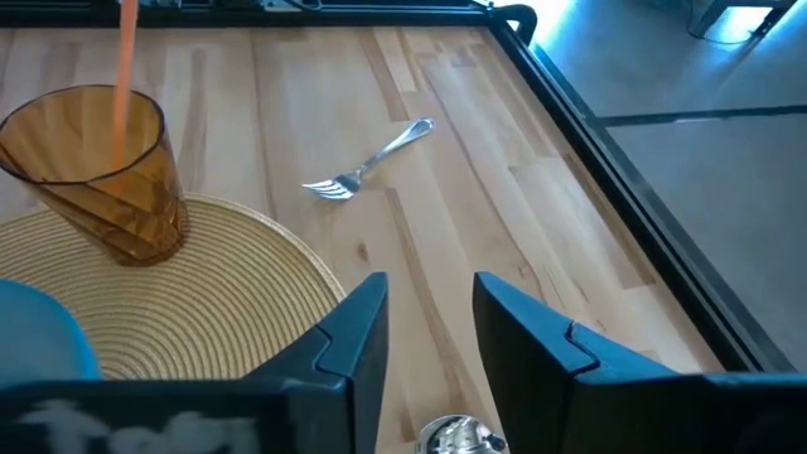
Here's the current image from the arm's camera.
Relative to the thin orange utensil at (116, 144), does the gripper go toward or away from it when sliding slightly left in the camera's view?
toward
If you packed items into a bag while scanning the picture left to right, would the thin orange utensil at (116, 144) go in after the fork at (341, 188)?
no
